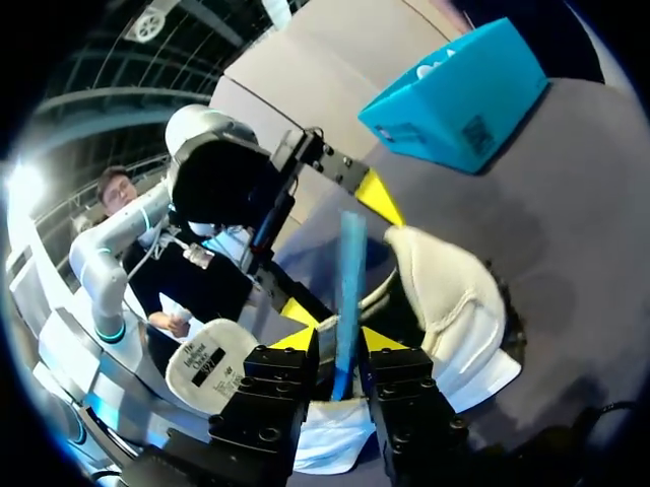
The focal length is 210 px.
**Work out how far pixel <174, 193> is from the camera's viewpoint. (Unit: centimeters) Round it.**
11 centimeters

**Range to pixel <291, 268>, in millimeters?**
629 millimeters

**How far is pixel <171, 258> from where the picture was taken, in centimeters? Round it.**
71 centimeters

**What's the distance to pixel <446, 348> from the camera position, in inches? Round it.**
3 inches

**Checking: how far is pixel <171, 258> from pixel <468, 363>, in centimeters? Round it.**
101 centimeters

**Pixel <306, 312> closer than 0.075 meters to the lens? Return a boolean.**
false

